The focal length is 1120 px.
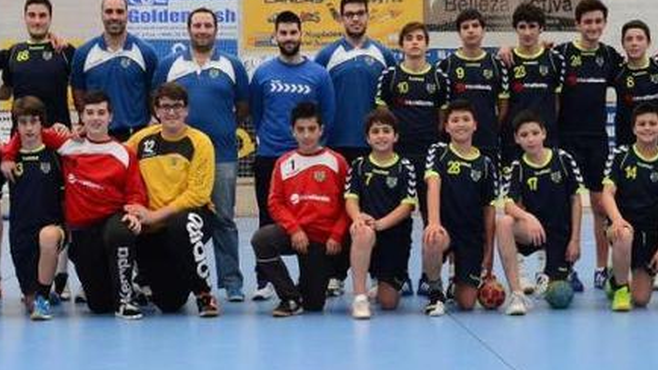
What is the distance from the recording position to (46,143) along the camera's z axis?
680 centimetres

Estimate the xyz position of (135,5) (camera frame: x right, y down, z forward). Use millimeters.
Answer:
(-2419, -2248, 14002)

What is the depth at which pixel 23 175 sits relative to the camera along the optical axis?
6.70m

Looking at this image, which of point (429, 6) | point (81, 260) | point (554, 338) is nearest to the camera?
point (554, 338)

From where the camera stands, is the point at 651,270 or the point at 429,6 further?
the point at 429,6

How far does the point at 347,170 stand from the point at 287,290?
86 centimetres

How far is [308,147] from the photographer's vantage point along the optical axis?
683cm

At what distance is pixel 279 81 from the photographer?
24.4 feet

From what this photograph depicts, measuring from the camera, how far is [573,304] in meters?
6.94

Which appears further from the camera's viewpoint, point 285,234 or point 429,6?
point 429,6

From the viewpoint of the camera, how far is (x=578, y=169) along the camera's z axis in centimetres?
748

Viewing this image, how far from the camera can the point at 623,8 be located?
14.0 meters

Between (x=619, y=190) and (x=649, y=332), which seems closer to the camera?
(x=649, y=332)

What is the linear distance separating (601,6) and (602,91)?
587 mm

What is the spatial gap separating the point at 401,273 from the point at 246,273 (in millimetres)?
2173

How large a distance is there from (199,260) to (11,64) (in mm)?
2103

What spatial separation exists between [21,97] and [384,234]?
8.20ft

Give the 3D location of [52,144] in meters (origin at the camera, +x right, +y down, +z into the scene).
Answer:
(-1.68, -0.24, 6.81)

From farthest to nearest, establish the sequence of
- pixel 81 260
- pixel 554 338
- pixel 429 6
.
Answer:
pixel 429 6, pixel 81 260, pixel 554 338

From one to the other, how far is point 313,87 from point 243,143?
6.70 metres

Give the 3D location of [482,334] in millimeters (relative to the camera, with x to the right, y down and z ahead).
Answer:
(793, 769, 5765)

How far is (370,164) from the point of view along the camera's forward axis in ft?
22.4

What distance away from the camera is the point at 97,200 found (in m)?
6.61
